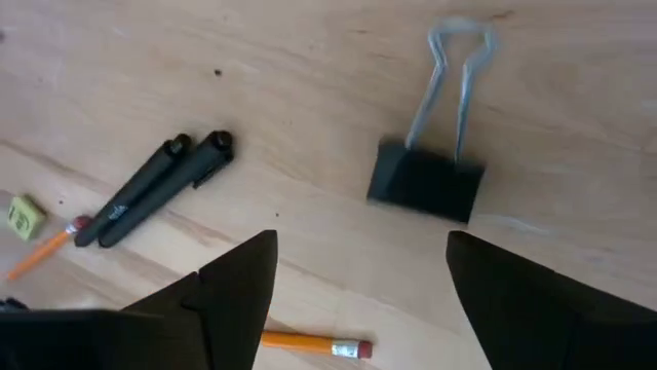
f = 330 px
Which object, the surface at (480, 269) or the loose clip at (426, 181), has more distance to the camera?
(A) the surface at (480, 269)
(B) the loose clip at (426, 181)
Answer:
B
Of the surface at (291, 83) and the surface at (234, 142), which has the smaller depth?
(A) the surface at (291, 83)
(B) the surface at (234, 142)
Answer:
A
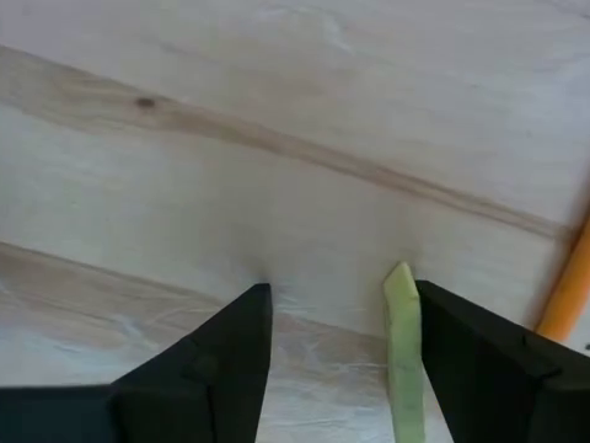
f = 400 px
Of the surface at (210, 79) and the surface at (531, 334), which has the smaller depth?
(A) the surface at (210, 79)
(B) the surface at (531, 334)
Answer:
B
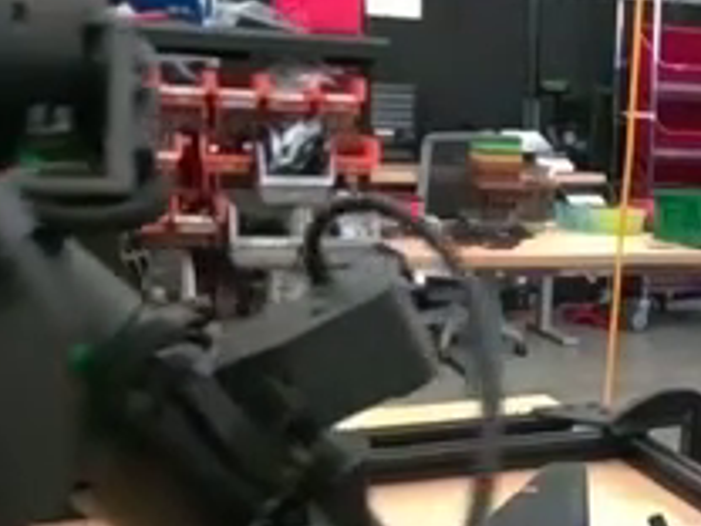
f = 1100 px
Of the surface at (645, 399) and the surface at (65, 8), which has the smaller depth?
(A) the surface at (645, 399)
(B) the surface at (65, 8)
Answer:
B
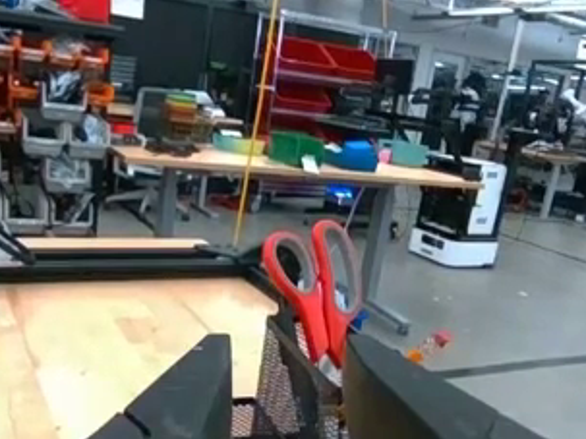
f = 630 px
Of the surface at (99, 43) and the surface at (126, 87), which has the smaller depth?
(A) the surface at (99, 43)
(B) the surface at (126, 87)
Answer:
A
